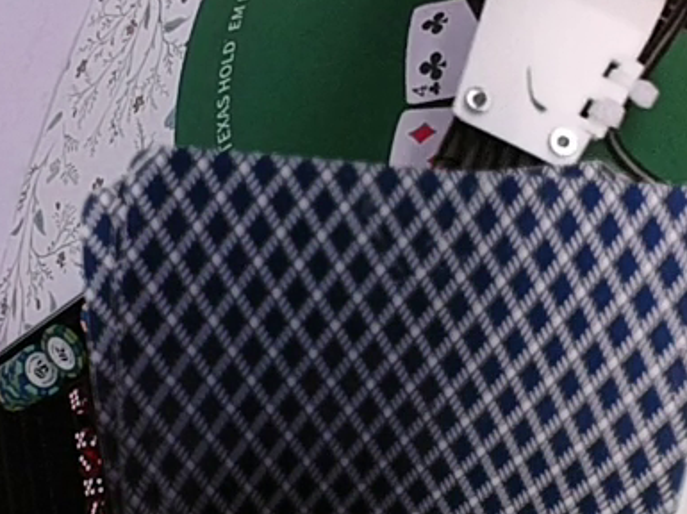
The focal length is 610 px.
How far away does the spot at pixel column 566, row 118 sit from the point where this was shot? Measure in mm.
Depth: 152 mm.
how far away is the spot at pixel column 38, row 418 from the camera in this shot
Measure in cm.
That's 42.2 cm.
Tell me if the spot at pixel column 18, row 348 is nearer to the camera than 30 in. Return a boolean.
true
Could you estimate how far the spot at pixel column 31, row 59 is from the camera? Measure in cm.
It's 51.3 cm away.
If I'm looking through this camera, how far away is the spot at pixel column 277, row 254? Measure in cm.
6.1 cm or so.
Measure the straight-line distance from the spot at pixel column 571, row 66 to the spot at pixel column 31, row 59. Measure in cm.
Close to 53.0 cm.
